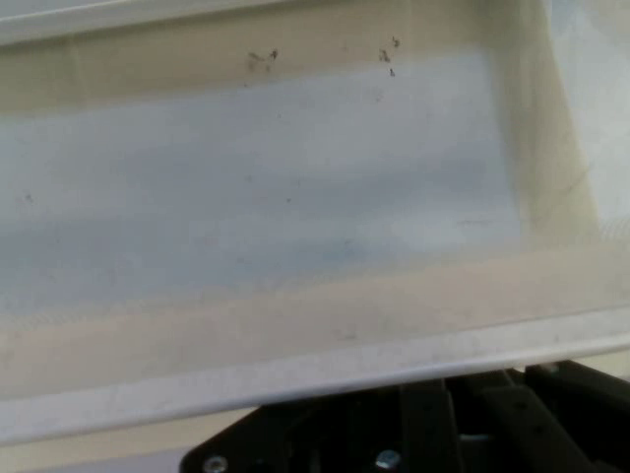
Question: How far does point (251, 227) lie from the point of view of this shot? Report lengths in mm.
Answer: Approx. 224 mm.

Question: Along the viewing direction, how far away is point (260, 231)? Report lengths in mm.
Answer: Approx. 223 mm.

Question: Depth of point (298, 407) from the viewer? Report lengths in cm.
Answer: Approx. 11.7 cm.

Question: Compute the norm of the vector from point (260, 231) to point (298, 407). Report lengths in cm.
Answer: Approx. 11.3 cm.

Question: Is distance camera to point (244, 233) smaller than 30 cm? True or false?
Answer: True.

